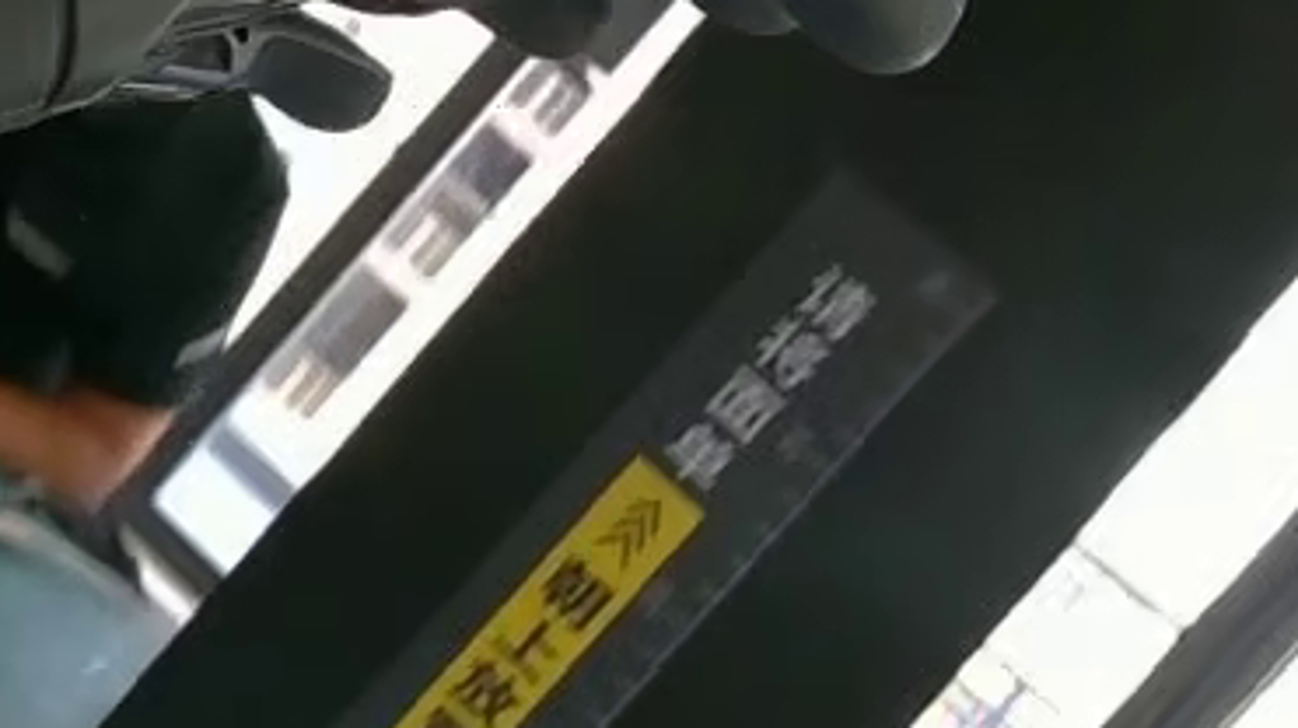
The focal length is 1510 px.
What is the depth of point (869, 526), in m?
0.34
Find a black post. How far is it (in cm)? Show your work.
Pixel: (722, 568)
Edge pixels: (687, 57), (1138, 446)
Span in pixels = √((1138 - 687)² + (446 - 57)²) = 596 px
True span ≈ 13.8 cm
Distance from the camera = focal length × true span / span in pixels = 1510 × 13.8 / 596 = 35.0 cm
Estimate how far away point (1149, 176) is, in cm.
34.7
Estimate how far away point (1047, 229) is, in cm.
34.8
